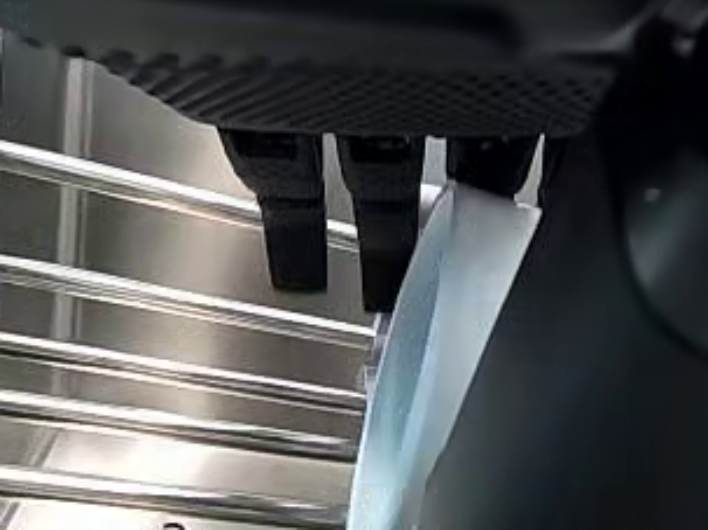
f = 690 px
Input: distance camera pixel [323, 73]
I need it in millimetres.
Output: About 73 millimetres.
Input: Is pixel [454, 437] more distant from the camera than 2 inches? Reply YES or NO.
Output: YES.
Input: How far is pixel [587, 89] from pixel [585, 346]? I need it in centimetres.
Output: About 2.8 centimetres.
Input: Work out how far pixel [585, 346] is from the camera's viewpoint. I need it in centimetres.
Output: About 5.5 centimetres.
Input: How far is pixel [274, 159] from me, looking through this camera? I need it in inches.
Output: About 5.0 inches.
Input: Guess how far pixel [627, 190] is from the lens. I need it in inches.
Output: About 2.1 inches.
